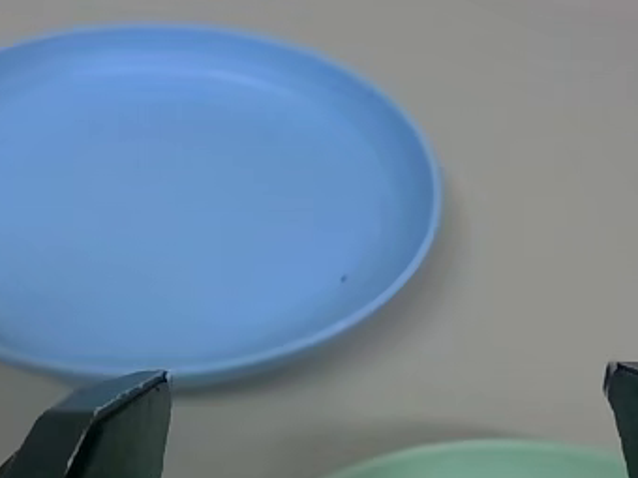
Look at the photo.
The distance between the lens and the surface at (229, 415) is 0.197 m.
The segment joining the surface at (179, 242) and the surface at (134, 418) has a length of 0.162 m.
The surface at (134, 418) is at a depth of 0.084 m.
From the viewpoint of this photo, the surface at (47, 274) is 0.226 m away.
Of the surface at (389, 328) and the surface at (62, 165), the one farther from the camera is the surface at (62, 165).
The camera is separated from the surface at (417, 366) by 0.215 m.
